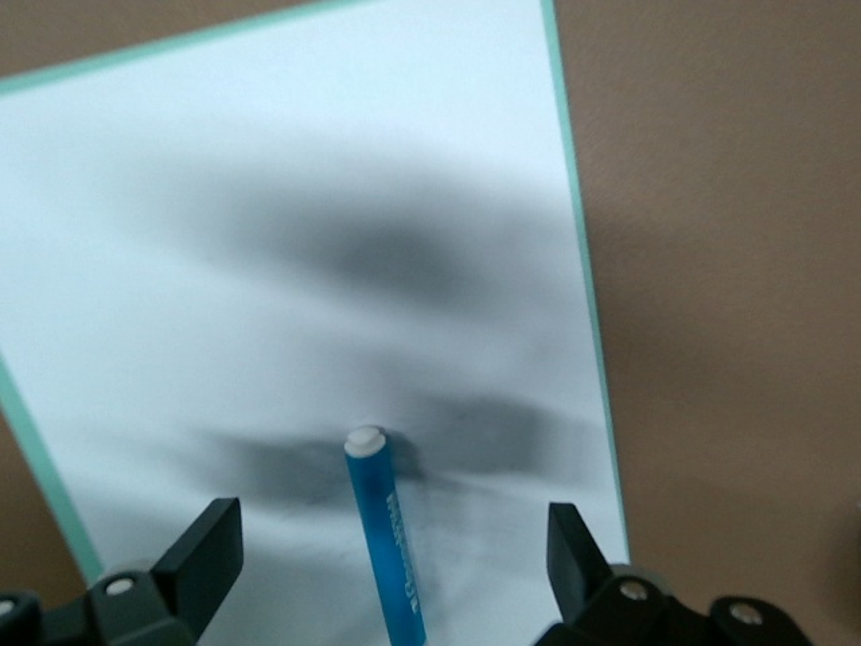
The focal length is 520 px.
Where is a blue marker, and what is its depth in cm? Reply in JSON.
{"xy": [369, 458], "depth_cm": 18.6}
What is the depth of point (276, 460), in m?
0.199
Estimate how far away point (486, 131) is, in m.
0.169
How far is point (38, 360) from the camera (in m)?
0.187
